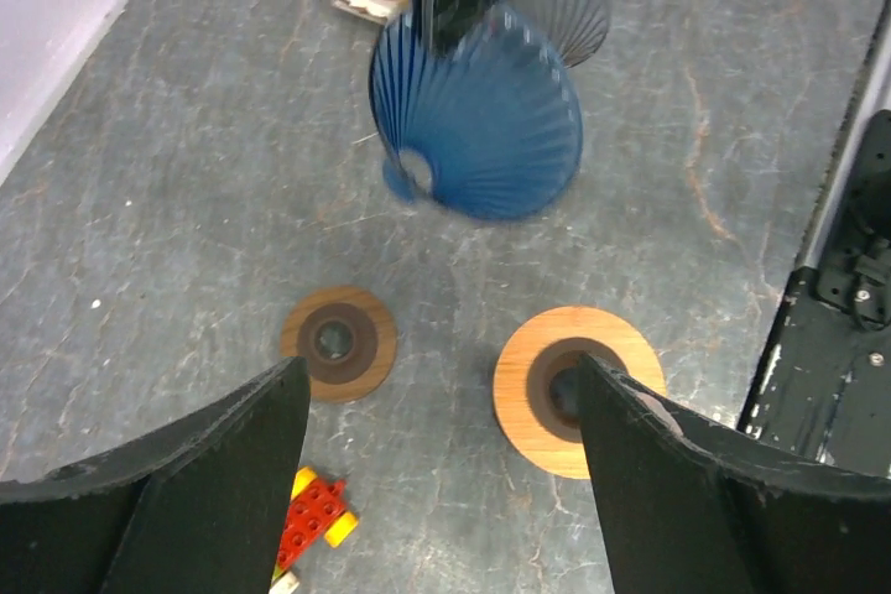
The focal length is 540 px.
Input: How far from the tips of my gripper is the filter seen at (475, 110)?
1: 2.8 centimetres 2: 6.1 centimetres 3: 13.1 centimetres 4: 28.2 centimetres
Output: 3: 13.1 centimetres
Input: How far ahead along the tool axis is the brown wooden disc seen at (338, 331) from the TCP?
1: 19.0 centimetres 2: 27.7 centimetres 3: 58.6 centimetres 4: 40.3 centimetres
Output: 1: 19.0 centimetres
